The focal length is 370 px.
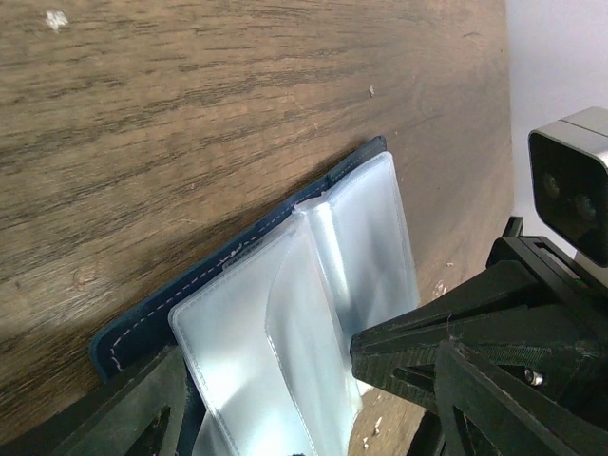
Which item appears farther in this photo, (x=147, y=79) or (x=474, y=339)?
(x=474, y=339)

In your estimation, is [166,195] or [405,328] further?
[405,328]

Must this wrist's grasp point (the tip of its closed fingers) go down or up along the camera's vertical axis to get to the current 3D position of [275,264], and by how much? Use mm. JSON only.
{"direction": "up", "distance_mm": 24}

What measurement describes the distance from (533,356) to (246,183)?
0.370 feet

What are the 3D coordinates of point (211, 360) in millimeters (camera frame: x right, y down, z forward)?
(-26, 35, 102)

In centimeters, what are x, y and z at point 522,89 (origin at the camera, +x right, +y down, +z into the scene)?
(32.3, -21.4, 55.6)

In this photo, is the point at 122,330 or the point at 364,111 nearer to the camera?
the point at 122,330

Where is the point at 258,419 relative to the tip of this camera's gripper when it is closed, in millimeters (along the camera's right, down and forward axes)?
(-16, 24, 20)

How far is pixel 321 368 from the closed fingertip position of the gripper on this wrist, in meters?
0.050

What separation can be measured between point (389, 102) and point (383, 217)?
7.1 cm

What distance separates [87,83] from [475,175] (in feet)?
1.199

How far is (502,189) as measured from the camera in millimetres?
492

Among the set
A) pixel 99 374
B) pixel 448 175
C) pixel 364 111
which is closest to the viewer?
pixel 99 374

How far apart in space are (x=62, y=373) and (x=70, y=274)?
22 millimetres

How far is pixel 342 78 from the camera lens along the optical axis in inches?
6.69

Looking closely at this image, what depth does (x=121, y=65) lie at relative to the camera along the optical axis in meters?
0.089

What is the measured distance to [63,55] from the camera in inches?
3.12

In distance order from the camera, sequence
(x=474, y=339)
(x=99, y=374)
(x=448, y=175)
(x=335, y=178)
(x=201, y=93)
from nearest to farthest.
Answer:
(x=99, y=374) → (x=201, y=93) → (x=474, y=339) → (x=335, y=178) → (x=448, y=175)

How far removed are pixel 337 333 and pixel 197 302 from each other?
0.231ft

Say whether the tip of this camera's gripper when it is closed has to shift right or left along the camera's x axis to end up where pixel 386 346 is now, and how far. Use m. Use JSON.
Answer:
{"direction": "right", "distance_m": 0.030}

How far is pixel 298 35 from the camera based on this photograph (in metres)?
0.144

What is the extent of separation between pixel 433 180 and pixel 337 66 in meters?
0.138

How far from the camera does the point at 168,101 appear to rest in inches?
3.92

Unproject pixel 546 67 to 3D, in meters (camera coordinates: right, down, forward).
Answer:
(0.344, -0.236, 0.531)

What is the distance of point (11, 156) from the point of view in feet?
0.238

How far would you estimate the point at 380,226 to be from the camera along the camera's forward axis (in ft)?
0.603

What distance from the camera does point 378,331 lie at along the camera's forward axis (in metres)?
0.151
